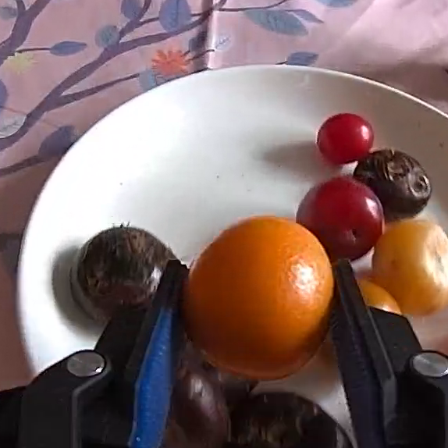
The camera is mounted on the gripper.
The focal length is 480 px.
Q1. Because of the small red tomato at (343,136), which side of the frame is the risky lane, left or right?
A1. right

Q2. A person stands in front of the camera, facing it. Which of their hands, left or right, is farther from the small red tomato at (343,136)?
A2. right

